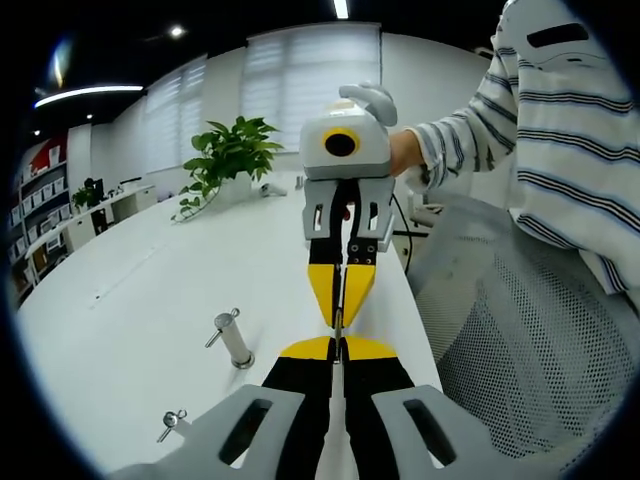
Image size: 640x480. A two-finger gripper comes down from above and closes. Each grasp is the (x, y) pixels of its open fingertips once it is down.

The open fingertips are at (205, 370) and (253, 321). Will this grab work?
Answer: Yes

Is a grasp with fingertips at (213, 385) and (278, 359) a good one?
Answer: No

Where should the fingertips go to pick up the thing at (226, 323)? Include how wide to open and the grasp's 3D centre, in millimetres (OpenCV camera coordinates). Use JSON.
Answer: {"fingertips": [[204, 349], [263, 331]], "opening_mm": 65, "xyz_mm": [-98, 93, 174]}

